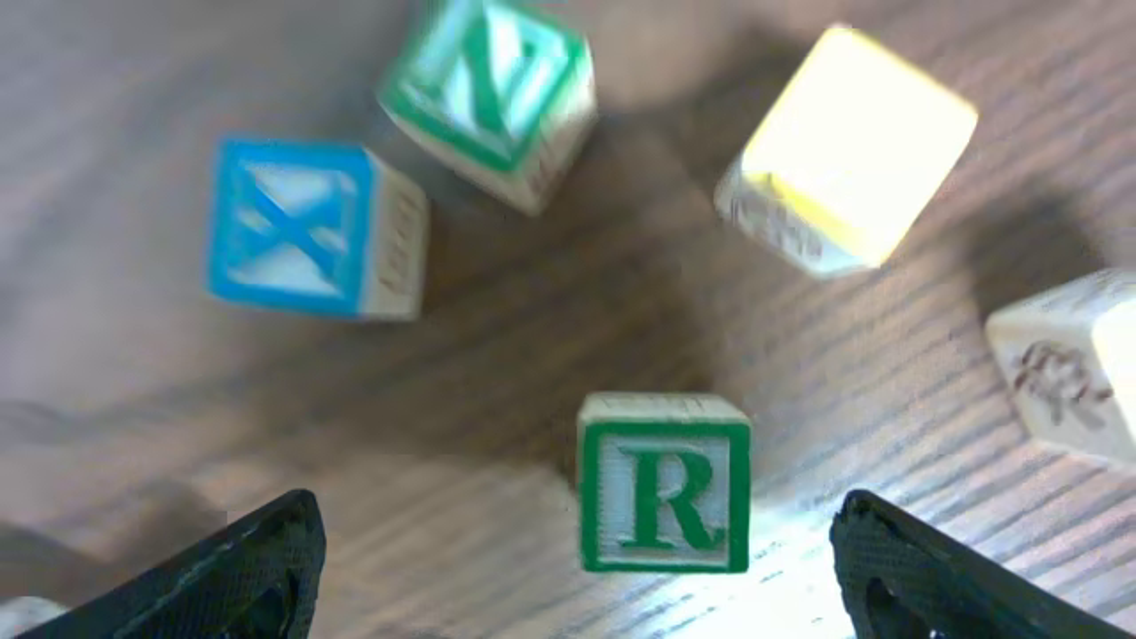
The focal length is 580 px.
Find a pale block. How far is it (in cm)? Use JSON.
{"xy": [1062, 336], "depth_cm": 10.4}
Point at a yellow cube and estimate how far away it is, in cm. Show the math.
Position in the image: (858, 142)
Opposite edges: (783, 253), (911, 65)
Span in the image = sqrt((911 - 783)**2 + (253 - 65)**2) = 227 px
Actual span ~ 4.0 cm
Distance = focal length * actual span / span in the image = 580 * 4.0 / 227 = 10.2 cm
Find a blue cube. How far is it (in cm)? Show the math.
Position in the image: (322, 224)
Opposite edges: (215, 218), (427, 238)
Span in the image = sqrt((427 - 215)**2 + (238 - 218)**2) = 213 px
Actual span ~ 4.2 cm
Distance = focal length * actual span / span in the image = 580 * 4.2 / 213 = 11.4 cm
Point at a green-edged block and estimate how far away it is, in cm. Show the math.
Position in the image: (664, 442)
Opposite edges: (580, 481), (750, 484)
Span in the image = sqrt((750 - 580)**2 + (484 - 481)**2) = 170 px
Actual span ~ 2.9 cm
Distance = focal length * actual span / span in the image = 580 * 2.9 / 170 = 9.9 cm
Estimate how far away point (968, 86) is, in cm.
12.5
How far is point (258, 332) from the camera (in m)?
0.14
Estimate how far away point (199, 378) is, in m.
0.14
